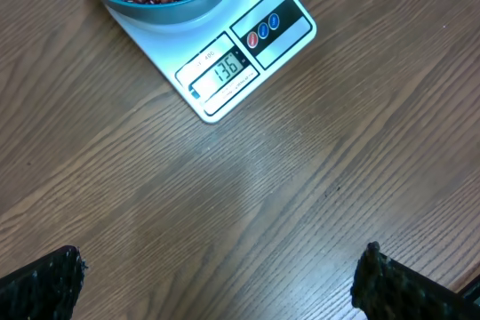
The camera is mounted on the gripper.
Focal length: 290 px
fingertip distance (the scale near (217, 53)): 23.7 centimeters
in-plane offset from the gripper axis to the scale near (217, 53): left by 0.6 centimeters, up by 4.2 centimeters
